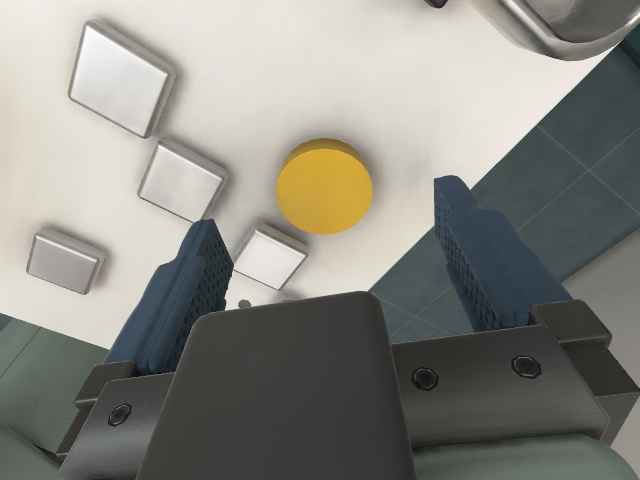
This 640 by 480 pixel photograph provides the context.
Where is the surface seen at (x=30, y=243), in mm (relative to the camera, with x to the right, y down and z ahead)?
(-172, 2, 210)

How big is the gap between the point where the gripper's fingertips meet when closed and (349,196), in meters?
0.027

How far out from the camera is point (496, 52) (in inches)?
5.98

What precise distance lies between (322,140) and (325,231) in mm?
47

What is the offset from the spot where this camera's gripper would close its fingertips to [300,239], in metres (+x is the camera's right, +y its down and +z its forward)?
(-0.014, 0.006, 0.051)

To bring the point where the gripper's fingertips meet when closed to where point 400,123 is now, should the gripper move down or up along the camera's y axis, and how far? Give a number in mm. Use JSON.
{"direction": "up", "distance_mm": 49}

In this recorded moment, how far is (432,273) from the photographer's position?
1.362 m

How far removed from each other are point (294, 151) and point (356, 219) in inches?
1.84

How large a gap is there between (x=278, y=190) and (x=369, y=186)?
45 millimetres

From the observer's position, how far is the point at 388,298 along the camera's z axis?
56.70 inches

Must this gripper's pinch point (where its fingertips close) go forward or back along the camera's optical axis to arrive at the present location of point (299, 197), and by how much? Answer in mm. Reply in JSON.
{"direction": "forward", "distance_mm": 19}

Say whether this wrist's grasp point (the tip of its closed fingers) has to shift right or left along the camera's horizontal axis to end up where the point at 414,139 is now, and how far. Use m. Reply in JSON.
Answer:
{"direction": "right", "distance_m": 0.044}

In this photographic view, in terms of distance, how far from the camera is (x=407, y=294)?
1427mm

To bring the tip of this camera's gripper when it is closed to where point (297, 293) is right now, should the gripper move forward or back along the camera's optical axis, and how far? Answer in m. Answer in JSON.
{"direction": "forward", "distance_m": 0.077}

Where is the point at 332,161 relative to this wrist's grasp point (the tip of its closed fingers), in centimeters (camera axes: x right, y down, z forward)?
(0.3, -3.0, 0.8)

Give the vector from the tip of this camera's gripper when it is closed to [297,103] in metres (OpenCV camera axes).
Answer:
(-0.013, -0.057, 0.006)

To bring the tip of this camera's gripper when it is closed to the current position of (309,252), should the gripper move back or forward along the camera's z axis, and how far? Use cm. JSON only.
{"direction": "forward", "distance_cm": 5.7}

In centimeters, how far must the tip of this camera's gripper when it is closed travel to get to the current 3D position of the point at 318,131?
4.8

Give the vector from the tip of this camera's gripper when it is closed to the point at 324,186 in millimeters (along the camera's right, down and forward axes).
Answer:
(0, -20, 15)

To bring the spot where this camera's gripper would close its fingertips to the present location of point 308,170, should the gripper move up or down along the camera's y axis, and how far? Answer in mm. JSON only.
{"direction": "up", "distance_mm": 26}
